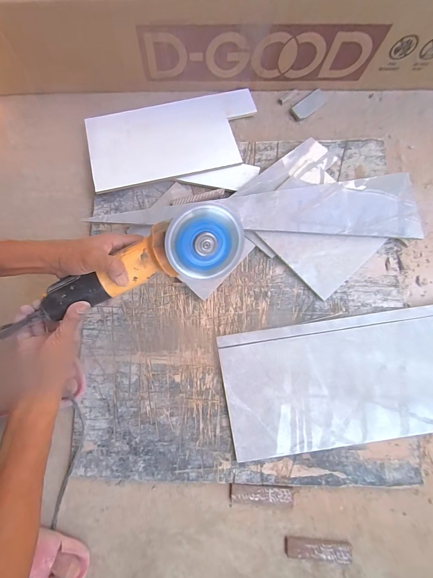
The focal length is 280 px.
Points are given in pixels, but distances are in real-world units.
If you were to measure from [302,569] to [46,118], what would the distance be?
0.986m

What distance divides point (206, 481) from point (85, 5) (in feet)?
2.669

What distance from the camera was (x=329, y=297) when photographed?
1.716 feet

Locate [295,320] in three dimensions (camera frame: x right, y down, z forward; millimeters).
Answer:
(134, 58, 510)

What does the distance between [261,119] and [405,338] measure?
515 mm

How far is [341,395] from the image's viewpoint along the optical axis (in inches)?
18.87

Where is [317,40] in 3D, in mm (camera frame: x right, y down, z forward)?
(174, -443, 535)

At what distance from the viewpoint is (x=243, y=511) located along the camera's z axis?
1.481 feet

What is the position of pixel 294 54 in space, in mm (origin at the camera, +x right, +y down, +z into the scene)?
(141, -442, 560)

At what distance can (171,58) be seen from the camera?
0.553 m

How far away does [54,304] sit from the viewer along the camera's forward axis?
0.354 metres

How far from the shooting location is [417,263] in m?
0.569

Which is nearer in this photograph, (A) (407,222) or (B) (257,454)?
(B) (257,454)

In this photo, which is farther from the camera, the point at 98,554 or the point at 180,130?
the point at 180,130

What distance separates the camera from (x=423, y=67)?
23.98 inches

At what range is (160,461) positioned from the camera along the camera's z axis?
1.469 ft

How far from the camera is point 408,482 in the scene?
1.540 ft

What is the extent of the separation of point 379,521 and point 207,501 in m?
0.275

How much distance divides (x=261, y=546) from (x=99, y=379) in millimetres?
370

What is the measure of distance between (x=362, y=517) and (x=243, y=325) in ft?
1.165

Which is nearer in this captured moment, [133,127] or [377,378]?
[377,378]
